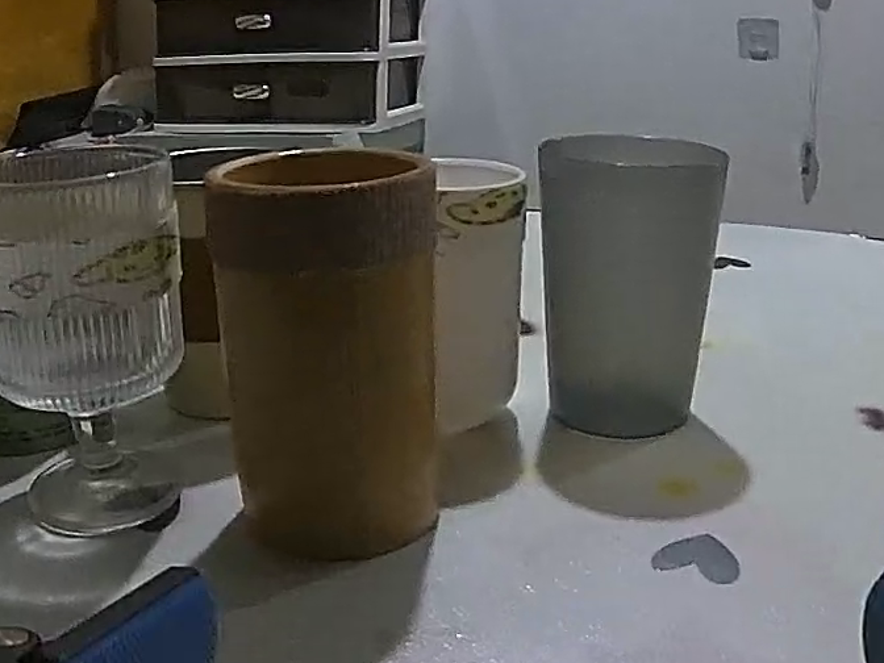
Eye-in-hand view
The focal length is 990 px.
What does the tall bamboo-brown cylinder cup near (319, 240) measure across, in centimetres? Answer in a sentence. A gripper closing on the tall bamboo-brown cylinder cup near (319, 240) needs an opening of about 6.3cm.
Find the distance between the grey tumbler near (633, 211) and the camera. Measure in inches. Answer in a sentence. The grey tumbler near (633, 211) is at a depth of 14.0in.
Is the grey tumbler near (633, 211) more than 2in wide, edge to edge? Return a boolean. true
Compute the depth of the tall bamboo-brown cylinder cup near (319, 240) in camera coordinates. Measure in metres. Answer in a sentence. From the viewpoint of this photo, the tall bamboo-brown cylinder cup near (319, 240) is 0.265m away.
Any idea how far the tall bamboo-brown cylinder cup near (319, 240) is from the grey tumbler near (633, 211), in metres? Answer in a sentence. From the tall bamboo-brown cylinder cup near (319, 240) to the grey tumbler near (633, 211) it is 0.132m.
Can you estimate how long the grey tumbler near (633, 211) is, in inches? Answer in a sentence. The real-world length of the grey tumbler near (633, 211) comes to approximately 4.9in.
